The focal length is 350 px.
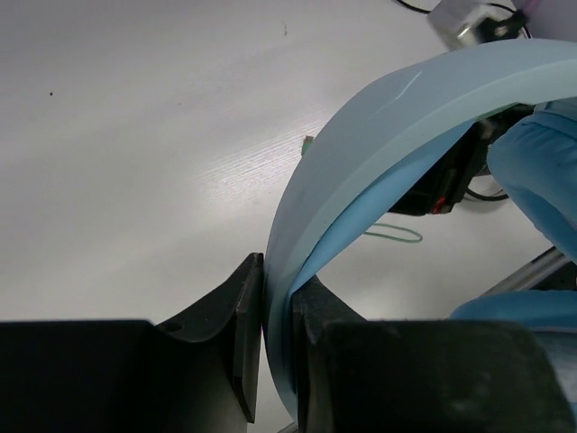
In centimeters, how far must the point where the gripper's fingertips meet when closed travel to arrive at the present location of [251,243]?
34.1

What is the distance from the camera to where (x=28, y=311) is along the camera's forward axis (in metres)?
0.417

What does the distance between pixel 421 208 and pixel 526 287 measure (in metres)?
0.369

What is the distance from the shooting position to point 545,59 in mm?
83

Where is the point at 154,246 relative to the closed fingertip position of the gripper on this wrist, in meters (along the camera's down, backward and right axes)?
(0.017, -0.310, -0.172)

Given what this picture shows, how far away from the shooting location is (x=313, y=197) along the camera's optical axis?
0.099m

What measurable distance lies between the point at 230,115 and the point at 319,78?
0.156 meters

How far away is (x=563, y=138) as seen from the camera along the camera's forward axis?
0.119 metres

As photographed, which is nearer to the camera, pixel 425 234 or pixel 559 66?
pixel 559 66

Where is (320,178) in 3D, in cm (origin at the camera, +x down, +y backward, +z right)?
(-1.2, -10.0, 0.8)

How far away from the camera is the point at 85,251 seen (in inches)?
17.37

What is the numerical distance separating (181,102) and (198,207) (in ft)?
0.503

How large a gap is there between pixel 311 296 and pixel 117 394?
0.067 m

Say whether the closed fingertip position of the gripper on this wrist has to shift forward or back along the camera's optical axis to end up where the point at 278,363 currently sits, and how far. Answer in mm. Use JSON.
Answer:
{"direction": "back", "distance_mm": 29}

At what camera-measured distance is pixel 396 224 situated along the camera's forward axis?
1.760 ft

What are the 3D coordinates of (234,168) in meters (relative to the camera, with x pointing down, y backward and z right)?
(-0.075, -0.499, -0.079)

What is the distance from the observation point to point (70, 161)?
455 millimetres

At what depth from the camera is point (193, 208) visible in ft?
1.568

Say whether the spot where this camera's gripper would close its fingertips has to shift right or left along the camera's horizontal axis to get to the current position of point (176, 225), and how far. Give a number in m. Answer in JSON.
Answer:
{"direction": "left", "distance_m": 0.147}

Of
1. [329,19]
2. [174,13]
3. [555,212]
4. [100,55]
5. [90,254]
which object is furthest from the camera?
[329,19]

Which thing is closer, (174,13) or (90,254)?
(90,254)

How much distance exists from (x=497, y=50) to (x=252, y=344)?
10.3 centimetres

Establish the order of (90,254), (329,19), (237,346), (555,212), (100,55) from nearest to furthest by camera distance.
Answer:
(237,346), (555,212), (90,254), (100,55), (329,19)

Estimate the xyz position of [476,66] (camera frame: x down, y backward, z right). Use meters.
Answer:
(-0.039, -0.087, 0.046)

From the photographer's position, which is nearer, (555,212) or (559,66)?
(559,66)

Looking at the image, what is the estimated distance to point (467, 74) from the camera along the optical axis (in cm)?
8.7

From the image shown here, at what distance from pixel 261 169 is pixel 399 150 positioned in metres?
0.428
